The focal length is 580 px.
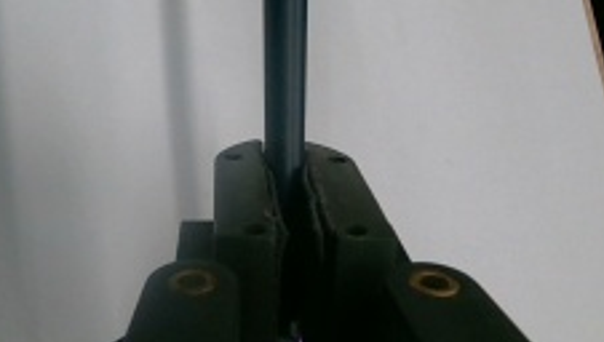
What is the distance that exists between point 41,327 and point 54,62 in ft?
0.189

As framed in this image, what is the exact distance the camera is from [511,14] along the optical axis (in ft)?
1.053

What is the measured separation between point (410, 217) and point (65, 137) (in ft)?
0.433

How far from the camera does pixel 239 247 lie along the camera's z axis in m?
0.077

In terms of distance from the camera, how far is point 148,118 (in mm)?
141

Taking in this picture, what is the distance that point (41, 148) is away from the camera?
119 millimetres

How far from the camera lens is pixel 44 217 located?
0.117m

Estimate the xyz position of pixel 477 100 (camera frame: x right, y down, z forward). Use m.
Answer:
(0.077, -0.032, 0.273)

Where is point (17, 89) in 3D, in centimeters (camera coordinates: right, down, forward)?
(-6.1, -1.7, 11.7)

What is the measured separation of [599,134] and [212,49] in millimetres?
305

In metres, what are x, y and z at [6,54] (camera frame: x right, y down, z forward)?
(-0.063, -0.025, 0.117)

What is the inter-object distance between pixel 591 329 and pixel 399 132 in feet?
0.579

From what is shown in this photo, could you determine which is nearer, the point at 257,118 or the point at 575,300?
the point at 257,118

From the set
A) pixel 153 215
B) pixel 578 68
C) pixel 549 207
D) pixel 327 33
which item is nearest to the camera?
pixel 153 215

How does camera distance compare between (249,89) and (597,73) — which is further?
(597,73)

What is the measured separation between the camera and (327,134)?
19.1cm

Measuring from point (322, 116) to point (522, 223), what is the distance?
13.9 cm

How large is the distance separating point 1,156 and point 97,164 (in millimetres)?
22

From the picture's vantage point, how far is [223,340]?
0.061 metres

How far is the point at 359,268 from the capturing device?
0.076 metres

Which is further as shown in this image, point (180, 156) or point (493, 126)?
point (493, 126)

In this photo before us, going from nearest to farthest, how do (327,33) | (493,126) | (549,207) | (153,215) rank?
(153,215) → (327,33) → (493,126) → (549,207)

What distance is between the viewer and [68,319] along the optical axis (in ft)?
0.382
